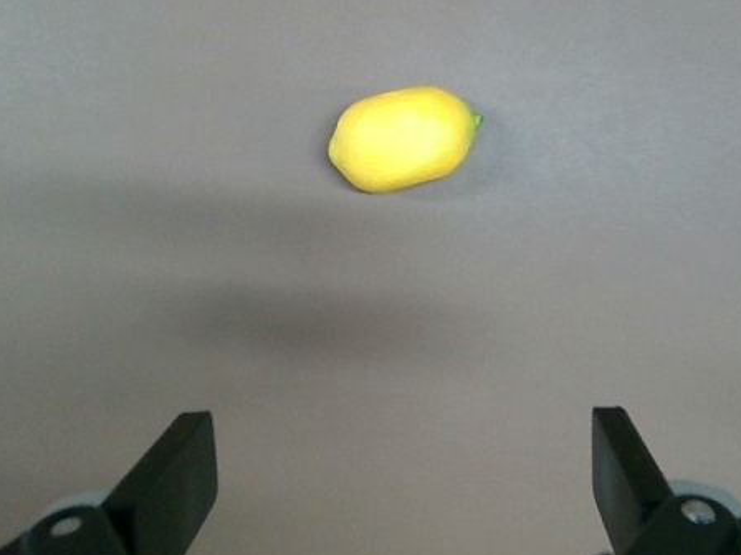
the lemon near (401, 139) relative to gripper: 1cm left, 6cm up, 20cm forward
